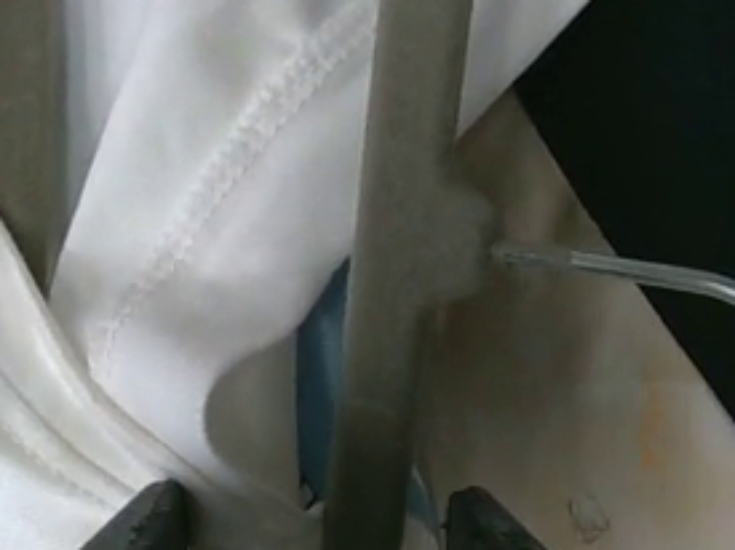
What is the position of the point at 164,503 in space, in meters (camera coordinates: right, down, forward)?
(-0.027, 0.030, 0.135)

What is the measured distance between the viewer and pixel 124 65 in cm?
15.0

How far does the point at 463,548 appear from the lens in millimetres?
135

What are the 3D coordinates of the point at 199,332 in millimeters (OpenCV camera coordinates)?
(-23, 8, 140)

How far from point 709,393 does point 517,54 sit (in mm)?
58

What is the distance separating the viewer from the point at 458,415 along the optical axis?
0.566 feet

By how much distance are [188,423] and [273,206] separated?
3.1 centimetres

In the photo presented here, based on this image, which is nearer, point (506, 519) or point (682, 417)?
point (506, 519)

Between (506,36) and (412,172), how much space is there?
0.026 meters

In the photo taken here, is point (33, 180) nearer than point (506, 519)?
No

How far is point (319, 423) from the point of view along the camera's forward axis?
0.491 feet

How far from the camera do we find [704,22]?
0.503 ft

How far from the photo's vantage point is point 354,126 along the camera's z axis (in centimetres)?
13.8

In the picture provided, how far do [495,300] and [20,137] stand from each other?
77 millimetres

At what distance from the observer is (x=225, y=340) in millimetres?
140

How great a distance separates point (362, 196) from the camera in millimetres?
130

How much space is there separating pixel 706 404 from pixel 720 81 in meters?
0.046

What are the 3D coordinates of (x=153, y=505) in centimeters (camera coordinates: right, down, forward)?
(-2.8, 3.0, 13.4)

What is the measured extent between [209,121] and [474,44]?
0.118 ft

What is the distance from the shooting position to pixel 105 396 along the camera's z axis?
0.466 feet
